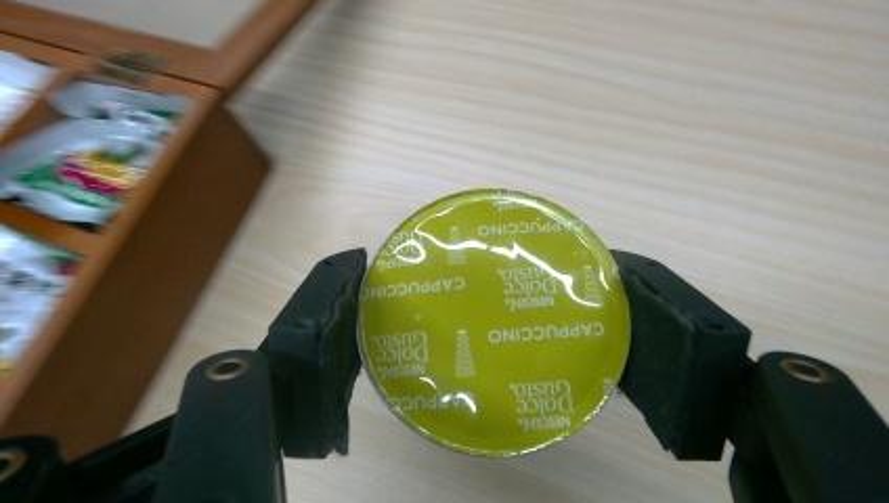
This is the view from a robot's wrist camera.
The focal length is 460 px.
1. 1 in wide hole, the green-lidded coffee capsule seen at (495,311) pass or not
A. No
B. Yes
A.
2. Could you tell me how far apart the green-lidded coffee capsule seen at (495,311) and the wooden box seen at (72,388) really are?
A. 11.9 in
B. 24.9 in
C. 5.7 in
C.
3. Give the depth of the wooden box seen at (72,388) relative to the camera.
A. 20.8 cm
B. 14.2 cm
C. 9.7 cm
B.
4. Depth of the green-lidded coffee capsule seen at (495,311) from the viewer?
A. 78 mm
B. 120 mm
A.
